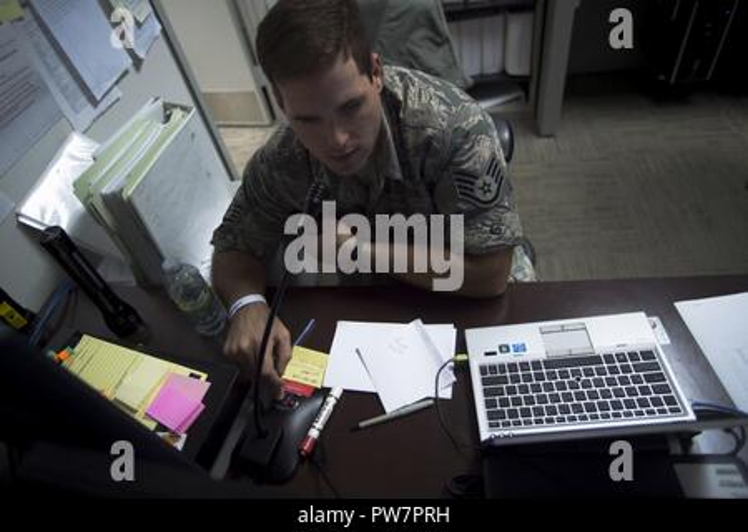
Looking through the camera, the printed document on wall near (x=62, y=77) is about 1093 mm away.
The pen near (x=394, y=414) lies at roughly 804 mm from the camera.
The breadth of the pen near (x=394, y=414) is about 11 mm.
